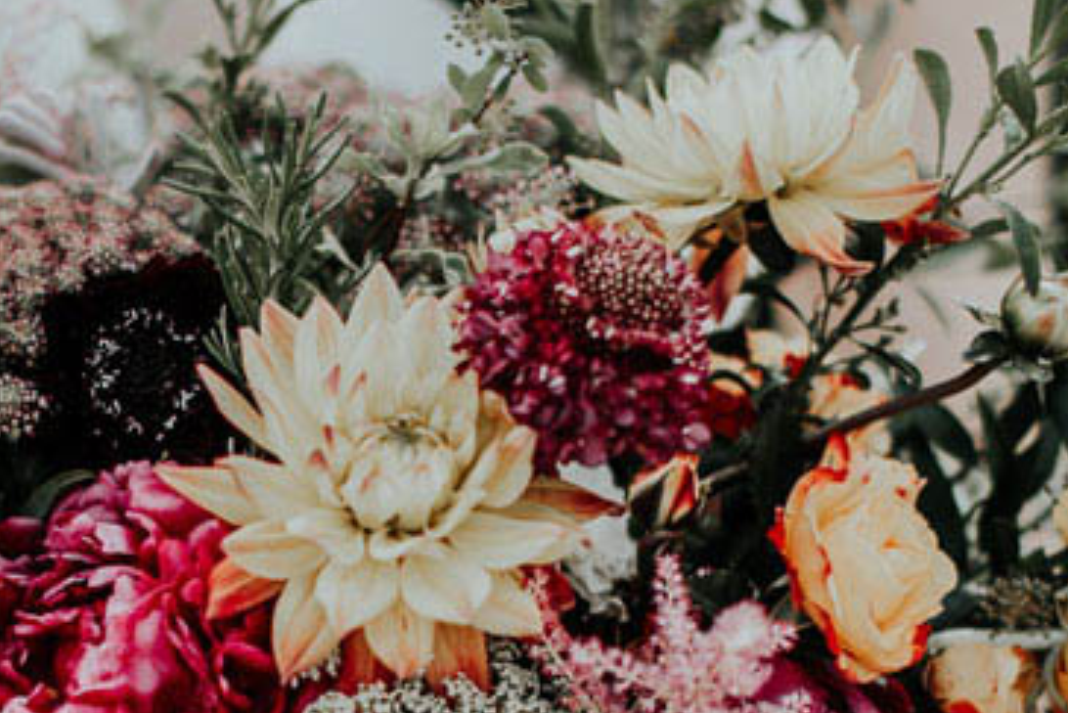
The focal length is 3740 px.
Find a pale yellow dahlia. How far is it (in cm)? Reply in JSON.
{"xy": [379, 488], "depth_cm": 86.2}
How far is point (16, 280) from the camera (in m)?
0.924
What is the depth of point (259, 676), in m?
0.894
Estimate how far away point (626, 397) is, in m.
0.863
